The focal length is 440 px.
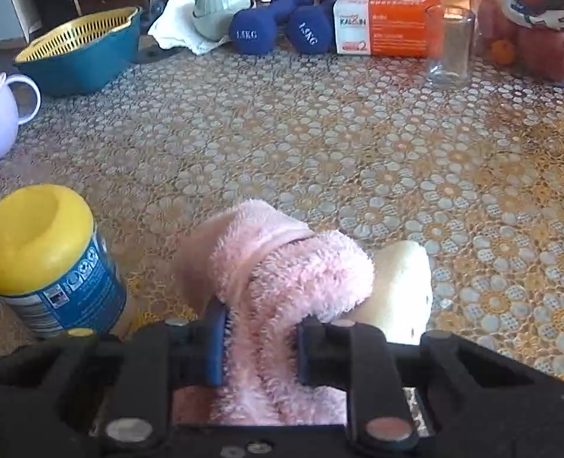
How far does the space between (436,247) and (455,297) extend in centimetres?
4.3

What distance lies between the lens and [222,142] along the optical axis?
1.322 feet

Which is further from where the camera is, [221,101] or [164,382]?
[221,101]

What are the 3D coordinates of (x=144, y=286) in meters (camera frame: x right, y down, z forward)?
(-0.093, 0.040, 0.289)

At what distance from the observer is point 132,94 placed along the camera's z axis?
51.4cm

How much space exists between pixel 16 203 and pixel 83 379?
0.434 feet

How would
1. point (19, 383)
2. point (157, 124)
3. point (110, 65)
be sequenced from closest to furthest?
point (19, 383) < point (157, 124) < point (110, 65)

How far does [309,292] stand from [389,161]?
0.253 metres

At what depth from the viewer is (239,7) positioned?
0.551 metres

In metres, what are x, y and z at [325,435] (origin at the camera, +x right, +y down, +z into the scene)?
(0.007, 0.031, 0.060)

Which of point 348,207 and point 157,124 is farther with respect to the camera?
point 157,124

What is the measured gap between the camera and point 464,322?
237 mm

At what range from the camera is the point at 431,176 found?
1.082 feet

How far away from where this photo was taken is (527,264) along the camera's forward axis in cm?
25.7

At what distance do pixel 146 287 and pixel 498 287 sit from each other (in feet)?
0.751

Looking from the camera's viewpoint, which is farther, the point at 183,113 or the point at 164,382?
the point at 183,113

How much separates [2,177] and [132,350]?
17.97 inches

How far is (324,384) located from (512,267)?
0.688 ft

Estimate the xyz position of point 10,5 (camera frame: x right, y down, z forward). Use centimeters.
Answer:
(-188.8, -153.7, 235.6)

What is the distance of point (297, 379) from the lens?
0.363 ft

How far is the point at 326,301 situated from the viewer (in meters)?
0.122

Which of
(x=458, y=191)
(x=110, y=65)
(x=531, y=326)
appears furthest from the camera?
(x=110, y=65)

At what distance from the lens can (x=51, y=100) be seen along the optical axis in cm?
55.3
